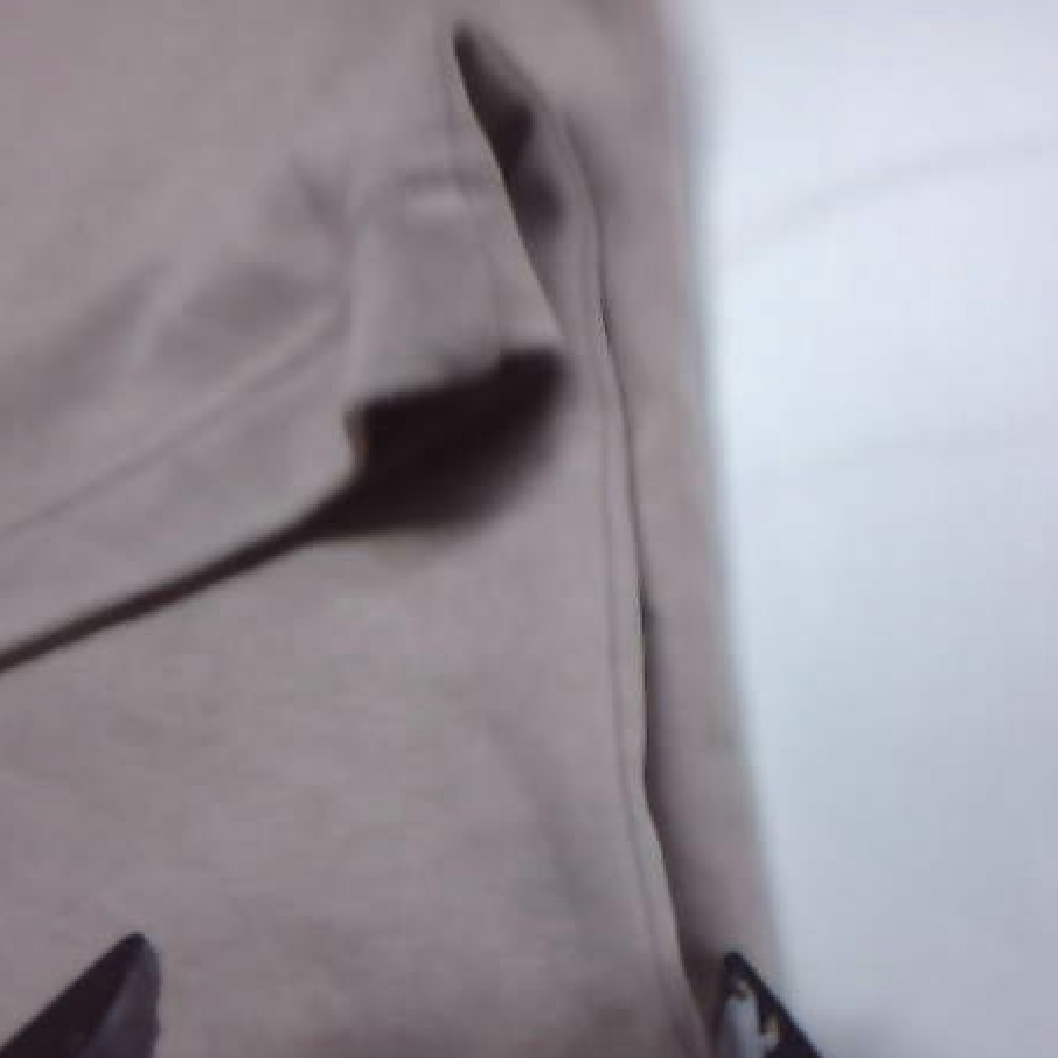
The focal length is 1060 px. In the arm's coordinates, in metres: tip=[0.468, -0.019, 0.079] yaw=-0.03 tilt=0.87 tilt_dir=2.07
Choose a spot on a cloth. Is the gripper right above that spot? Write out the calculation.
Cloth: at (241, 704)
Spot straight below the gripper: (602, 921)
Error right in the image ≈ -0.061 m
Error up in the image ≈ 0.025 m
Image right, in the arm's axes = (cos(yaw), sin(yaw)) = (cos(-0.03), sin(-0.03)) = (1.000, -0.030)
Image up, in the arm's axes = (-sin(yaw), cos(yaw)) = (0.030, 1.000)
Move = error right * image right + error up * image up = -0.061 * (1.000, -0.030) + 0.025 * (0.030, 1.000) = (-0.060, 0.027) m
Target = tip + move = (0.468, -0.019) + (-0.060, 0.027) = (0.408, 0.008) m
Length of the move = sqrt((-0.060)^2 + 0.027^2) = 0.066 m
Lined up (within 0.02 m)? 0.066 >= 0.02, so no
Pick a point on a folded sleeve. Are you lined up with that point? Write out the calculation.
Folded sleeve: at (437, 325)
Spot straight below the gripper: (602, 921)
Error right in the image ≈ -0.015 m
Error up in the image ≈ 0.071 m
Image right, in the arm's axes = (cos(yaw), sin(yaw)) = (cos(-0.03), sin(-0.03)) = (1.000, -0.030)
Image up, in the arm's axes = (-sin(yaw), cos(yaw)) = (0.030, 1.000)
Move = error right * image right + error up * image up = -0.015 * (1.000, -0.030) + 0.071 * (0.030, 1.000) = (-0.013, 0.071) m
Target = tip + move = (0.468, -0.019) + (-0.013, 0.071) = (0.455, 0.052) m
Length of the move = sqrt((-0.013)^2 + 0.071^2) = 0.072 m
Lined up (within 0.02 m)? 0.072 >= 0.02, so no
